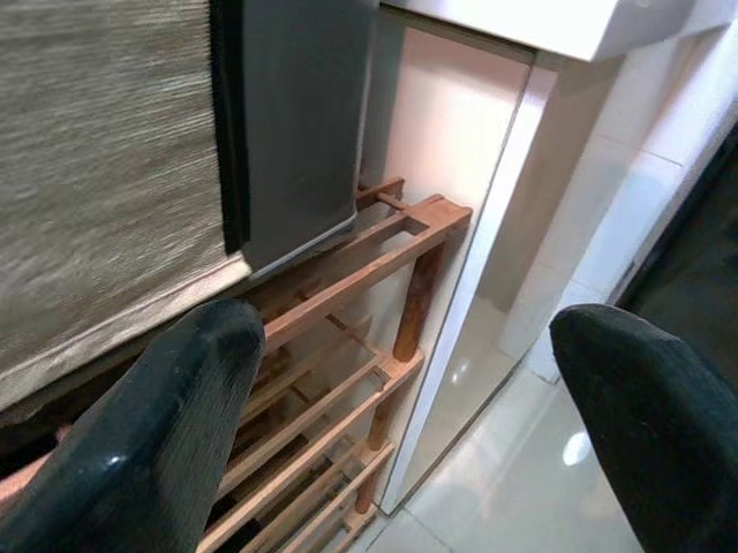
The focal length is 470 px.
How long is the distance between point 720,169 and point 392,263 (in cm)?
81.3

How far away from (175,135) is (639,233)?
2.793 ft

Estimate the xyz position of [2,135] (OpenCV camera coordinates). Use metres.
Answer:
(-0.103, -0.039, 0.129)

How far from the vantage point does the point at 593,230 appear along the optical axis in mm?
852

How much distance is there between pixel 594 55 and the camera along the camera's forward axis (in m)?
0.281

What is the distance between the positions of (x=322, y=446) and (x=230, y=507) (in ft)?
0.344

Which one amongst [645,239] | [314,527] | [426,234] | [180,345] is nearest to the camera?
[180,345]

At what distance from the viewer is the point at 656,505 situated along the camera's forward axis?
0.071 meters

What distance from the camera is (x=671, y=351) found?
2.76 inches

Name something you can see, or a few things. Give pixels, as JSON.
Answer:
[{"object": "wooden rack", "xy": [381, 247]}]

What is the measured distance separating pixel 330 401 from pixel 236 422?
40.8cm

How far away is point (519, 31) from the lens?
301 millimetres

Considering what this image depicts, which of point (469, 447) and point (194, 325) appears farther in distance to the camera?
point (469, 447)

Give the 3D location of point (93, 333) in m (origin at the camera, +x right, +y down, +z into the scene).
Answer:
(-0.112, 0.023, 0.187)

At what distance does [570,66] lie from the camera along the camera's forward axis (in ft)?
1.029

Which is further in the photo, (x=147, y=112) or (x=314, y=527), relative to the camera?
(x=314, y=527)

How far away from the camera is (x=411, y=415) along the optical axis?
24.01 inches

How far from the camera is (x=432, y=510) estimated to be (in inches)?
33.54
